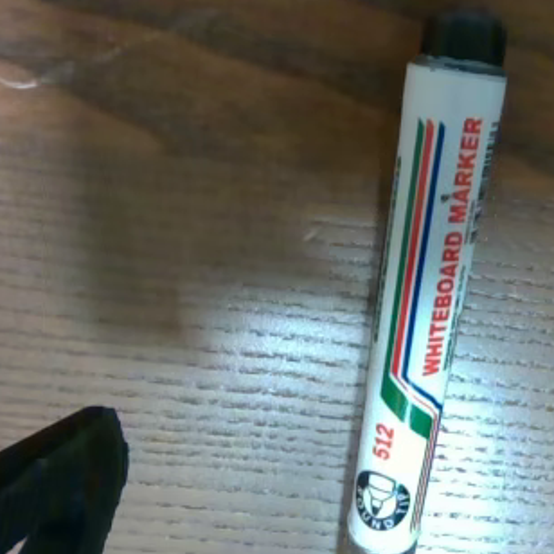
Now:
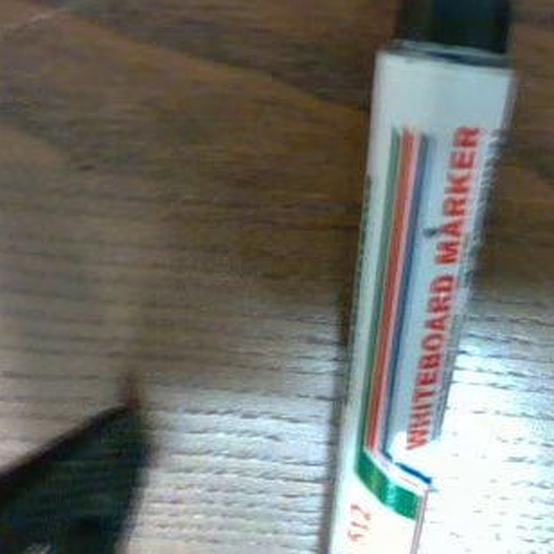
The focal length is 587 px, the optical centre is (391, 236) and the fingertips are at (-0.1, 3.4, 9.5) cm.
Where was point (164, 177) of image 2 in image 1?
[237, 160]
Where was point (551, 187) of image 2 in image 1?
[538, 174]
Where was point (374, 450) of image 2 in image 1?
[396, 373]
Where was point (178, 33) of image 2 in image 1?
[255, 50]
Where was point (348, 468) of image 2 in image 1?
[375, 392]
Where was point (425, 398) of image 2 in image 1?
[438, 332]
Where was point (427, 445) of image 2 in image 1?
[439, 373]
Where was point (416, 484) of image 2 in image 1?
[430, 407]
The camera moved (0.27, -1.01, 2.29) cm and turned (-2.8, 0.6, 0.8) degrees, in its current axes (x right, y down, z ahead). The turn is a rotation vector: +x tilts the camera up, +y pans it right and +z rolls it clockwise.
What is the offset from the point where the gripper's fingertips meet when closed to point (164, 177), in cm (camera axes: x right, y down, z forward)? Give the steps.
In image 1: (237, 160)
Lens distortion: small
With the camera's turn undone = (237, 160) rotated by (2.8, -0.6, -0.8) degrees = (228, 133)
Shift in x = 228 - 164 = 64 px
Pixels from centre = 228 - 391 = -163 px
Depth = (focal length * move right - pixels from centre * move ahead) / shift = (587 * 0.27 - (-163) * 2.29) / 64 = (158.49 - (-373.27)) / 64 = 531.76 / 64 = 8.3 cm
Right of the camera = (x - centre x) * depth / focal length = (164 - 391) * 8.3 / 587 = -3.2 cm
Down from the camera = (y - centre y) * depth / focal length = (177 - 236) * 8.3 / 587 = -0.8 cm
From the fingertips = (right, down, depth) - fingertips = (-3.2, -0.8, 8.3) - (-0.1, 3.4, 9.5) = (-3.1, -4.2, -1.2) cm
If I closed now, would that point be between the fingertips? no
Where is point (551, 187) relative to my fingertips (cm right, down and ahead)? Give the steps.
In image 1: (538, 174)
Lens distortion: small
With the camera's turn undone = (538, 174) rotated by (2.8, -0.6, -0.8) degrees = (531, 143)
Shift in y = 143 - 187 = -44 px
Pixels from centre = 143 - 236 = -93 px
Depth = (focal length * move down - pixels from centre * move ahead) / shift = (587 * (-1.01) - (-93) * 2.29) / (-44) = (-592.87 - (-212.97)) / (-44) = -379.9 / (-44) = 8.6 cm
Right of the camera = (x - centre x) * depth / focal length = (551 - 391) * 8.6 / 587 = 2.3 cm
Down from the camera = (y - centre y) * depth / focal length = (187 - 236) * 8.6 / 587 = -0.7 cm
From the fingertips = (right, down, depth) - fingertips = (2.3, -0.7, 8.6) - (-0.1, 3.4, 9.5) = (2.4, -4.1, -0.9) cm
If I closed now, would that point be between the fingertips? no
